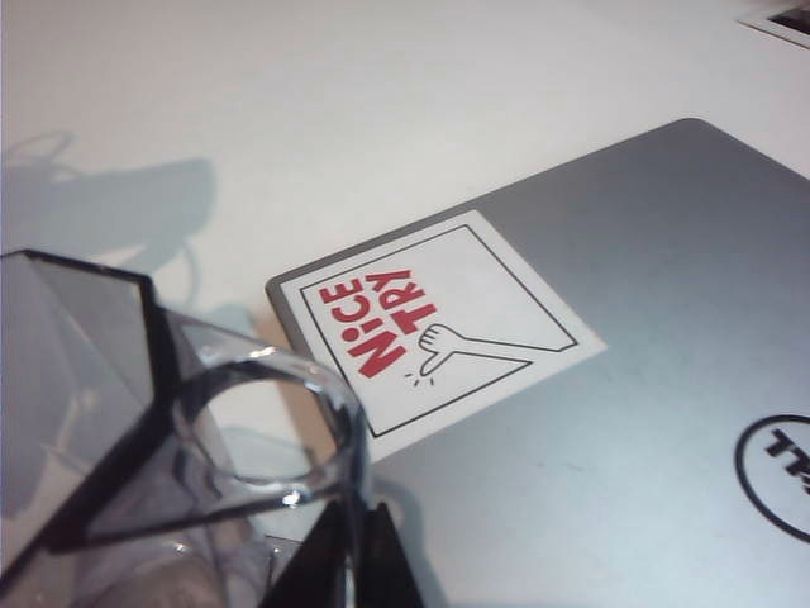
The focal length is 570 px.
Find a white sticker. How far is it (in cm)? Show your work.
Pixel: (437, 322)
Edge pixels: (336, 369), (534, 272)
Size in the image = √((534 - 336)² + (369 - 272)²) = 220 px
Actual size ≈ 8.5 cm
Depth = focal length × actual size / size in the image = 570 × 8.5 / 220 = 22.0 cm
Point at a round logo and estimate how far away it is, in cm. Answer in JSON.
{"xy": [772, 456], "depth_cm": 16.6}
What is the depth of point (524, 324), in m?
0.207
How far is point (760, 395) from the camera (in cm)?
18.0
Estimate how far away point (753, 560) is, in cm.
14.8
